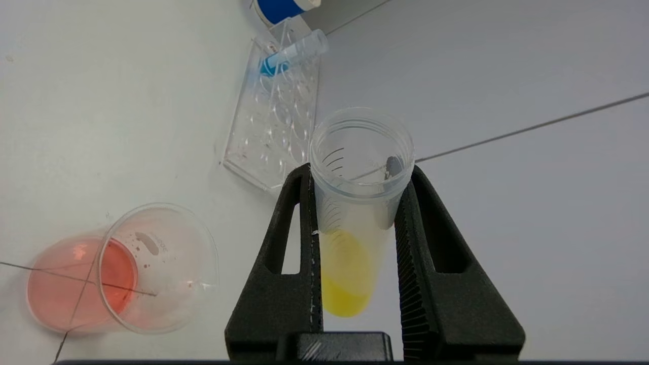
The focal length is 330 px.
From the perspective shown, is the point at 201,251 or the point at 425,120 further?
the point at 425,120

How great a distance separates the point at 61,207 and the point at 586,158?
1.620 ft

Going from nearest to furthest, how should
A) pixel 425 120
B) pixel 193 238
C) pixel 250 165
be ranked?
pixel 193 238 < pixel 250 165 < pixel 425 120

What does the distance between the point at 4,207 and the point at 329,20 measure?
0.737m

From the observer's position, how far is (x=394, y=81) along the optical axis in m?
0.573

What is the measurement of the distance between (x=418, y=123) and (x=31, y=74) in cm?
44.4

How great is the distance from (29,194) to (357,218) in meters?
0.261

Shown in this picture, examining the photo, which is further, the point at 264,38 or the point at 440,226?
the point at 264,38

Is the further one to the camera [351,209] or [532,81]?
[532,81]

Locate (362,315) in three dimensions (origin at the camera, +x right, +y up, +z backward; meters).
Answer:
(0.044, -0.159, -0.409)

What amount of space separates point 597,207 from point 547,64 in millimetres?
205

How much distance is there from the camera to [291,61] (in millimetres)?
469

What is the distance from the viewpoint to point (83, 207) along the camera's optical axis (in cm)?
26.7

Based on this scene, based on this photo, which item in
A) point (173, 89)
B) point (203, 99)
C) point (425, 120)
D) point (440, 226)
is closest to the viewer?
point (440, 226)

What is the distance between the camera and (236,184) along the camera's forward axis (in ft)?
1.385

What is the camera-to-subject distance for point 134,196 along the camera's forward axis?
0.306m

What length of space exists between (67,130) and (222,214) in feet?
0.559

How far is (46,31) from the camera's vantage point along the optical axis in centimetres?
27.5

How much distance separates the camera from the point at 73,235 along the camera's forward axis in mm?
256

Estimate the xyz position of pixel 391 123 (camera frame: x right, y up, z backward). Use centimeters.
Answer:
(2.3, 2.2, -11.8)

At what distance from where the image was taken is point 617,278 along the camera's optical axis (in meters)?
0.296

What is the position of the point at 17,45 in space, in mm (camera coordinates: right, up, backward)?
(-241, 110, -255)

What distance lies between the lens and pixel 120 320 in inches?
6.94
